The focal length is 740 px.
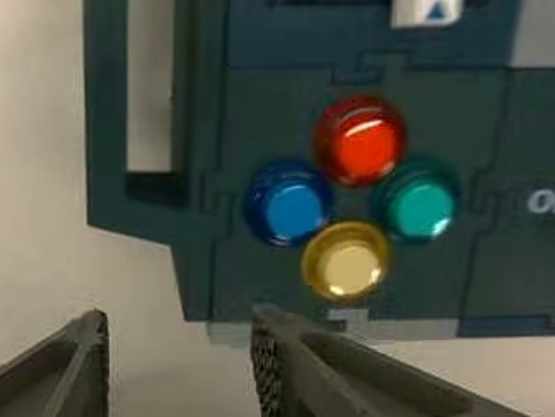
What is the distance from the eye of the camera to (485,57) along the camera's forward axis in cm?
27.3

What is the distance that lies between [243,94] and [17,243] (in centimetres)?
15.9

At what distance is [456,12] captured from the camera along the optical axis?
249mm

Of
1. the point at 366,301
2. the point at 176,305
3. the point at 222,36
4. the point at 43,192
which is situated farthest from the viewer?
the point at 176,305

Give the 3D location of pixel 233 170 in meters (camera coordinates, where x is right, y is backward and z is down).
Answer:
(-0.017, -0.268, -0.014)

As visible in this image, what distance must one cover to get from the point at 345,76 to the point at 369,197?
4.7cm

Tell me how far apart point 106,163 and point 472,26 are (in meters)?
0.133

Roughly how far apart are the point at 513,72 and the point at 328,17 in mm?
70

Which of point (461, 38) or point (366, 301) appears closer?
point (461, 38)

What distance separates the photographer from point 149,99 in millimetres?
335

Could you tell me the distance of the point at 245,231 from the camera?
0.278m

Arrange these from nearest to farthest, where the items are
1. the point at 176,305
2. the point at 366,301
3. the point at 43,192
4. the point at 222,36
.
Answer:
the point at 222,36 → the point at 366,301 → the point at 43,192 → the point at 176,305

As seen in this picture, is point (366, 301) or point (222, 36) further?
point (366, 301)

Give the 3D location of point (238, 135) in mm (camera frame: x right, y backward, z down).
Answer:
(-15, -264, -26)

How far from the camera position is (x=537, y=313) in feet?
1.050

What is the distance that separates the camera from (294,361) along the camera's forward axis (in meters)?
0.116

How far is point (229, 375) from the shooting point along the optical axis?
407 mm

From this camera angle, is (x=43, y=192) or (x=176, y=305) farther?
(x=176, y=305)

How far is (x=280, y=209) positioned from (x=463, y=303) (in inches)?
3.57

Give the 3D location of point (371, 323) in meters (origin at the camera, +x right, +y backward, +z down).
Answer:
(0.035, -0.306, 0.046)

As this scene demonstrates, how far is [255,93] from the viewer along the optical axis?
0.851 ft

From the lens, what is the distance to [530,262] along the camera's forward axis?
12.20 inches
